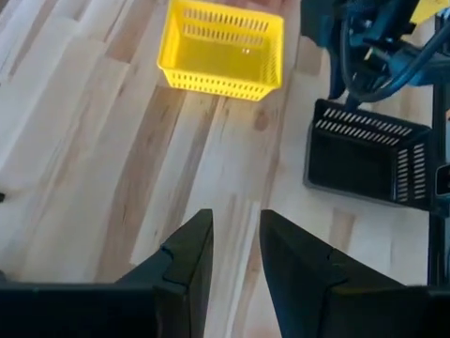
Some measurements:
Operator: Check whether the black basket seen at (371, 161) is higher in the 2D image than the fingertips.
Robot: Yes.
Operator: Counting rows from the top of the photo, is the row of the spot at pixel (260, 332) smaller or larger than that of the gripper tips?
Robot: Larger.
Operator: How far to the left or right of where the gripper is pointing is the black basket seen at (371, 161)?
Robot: Right: 20.8 centimetres.
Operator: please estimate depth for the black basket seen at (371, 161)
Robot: 42.1 centimetres.
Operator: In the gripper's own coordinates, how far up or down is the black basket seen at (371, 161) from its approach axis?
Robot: Down: 7.4 centimetres.
